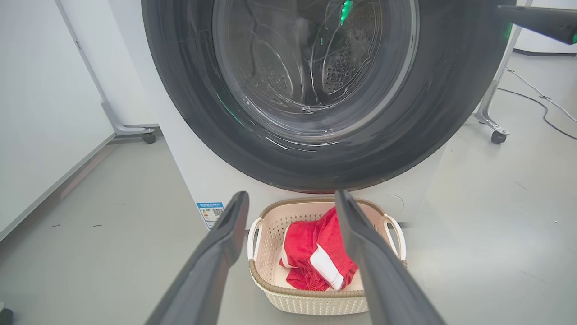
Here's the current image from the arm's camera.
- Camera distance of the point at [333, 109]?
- Close to 42.2 cm.
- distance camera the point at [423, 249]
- Depth: 61.2 cm.
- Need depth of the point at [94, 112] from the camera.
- That's 93.4 cm.
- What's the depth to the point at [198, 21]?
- It's about 32.0 cm away.
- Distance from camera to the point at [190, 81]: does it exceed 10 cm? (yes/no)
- Yes.
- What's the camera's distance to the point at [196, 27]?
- Approximately 32.2 cm.
